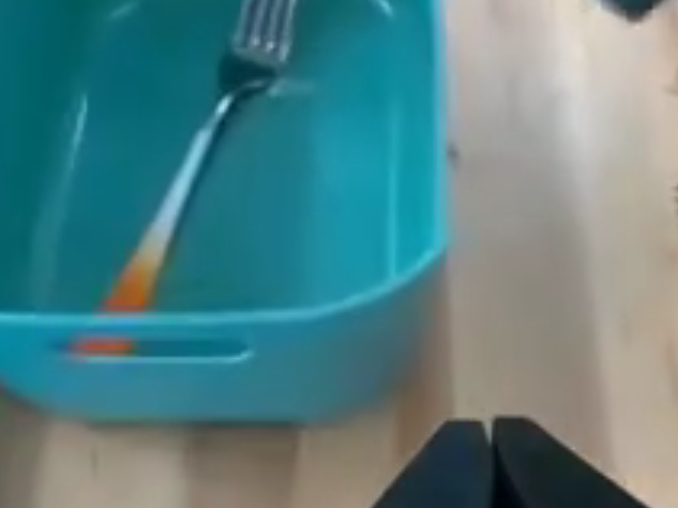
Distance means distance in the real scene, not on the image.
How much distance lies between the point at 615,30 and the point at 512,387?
0.493 feet

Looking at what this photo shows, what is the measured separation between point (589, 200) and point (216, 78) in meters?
0.137

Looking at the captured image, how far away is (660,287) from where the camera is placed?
31.3cm

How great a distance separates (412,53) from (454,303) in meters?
0.095

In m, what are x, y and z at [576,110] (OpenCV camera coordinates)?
(0.082, -0.049, 0.354)

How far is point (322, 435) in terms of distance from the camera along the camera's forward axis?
0.968 feet

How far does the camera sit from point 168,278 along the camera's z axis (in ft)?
1.070

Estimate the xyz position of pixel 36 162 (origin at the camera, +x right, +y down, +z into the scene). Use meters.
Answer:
(-0.097, -0.029, 0.344)

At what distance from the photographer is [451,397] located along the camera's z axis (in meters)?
0.298

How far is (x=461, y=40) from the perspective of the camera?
0.378 metres

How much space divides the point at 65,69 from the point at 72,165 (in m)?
0.037

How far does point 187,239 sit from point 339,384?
87 millimetres

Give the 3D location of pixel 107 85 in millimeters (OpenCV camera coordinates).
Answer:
(-81, -59, 374)

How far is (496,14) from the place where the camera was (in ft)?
1.258

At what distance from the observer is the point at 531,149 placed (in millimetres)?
346

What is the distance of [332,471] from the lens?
0.947 ft

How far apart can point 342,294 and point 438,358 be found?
0.119 ft

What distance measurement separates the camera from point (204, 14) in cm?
39.0
